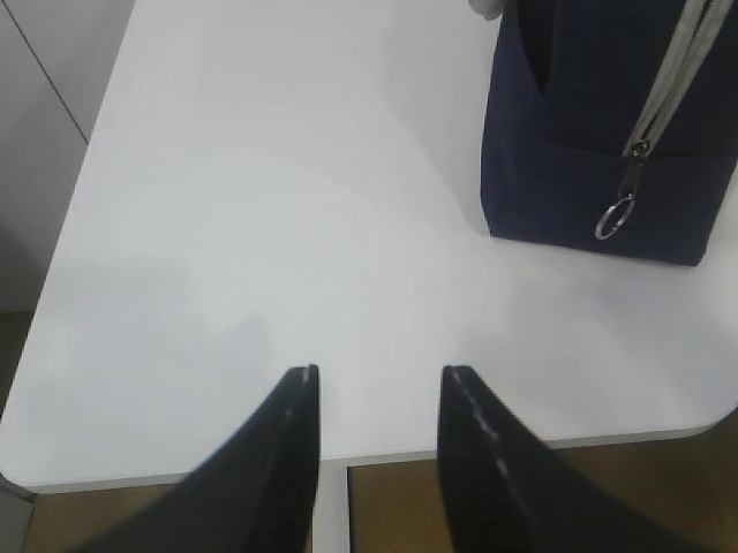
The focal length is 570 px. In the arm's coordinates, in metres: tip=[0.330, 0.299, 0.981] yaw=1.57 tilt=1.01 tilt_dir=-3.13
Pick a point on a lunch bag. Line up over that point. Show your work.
Lunch bag: pixel (601, 127)
Where the gripper would land: below the image
Gap right in the image ≈ 0.125 m
Gap up in the image ≈ 0.205 m
Image right, in the arm's axes = (cos(yaw), sin(yaw)) = (cos(1.57), sin(1.57)) = (0.001, 1.000)
Image up, in the arm's axes = (-sin(yaw), cos(yaw)) = (-1.000, 0.001)
Move = gap right * image right + gap up * image up = 0.125 * (0.001, 1.000) + 0.205 * (-1.000, 0.001) = (-0.205, 0.125) m
New position = tip + move = (0.330, 0.299) + (-0.205, 0.125) = (0.125, 0.424) m
Length of the move = sqrt((-0.205)^2 + 0.125^2) = 0.240 m
Lined up already (within 0.02 m)? 0.240 >= 0.02, so no
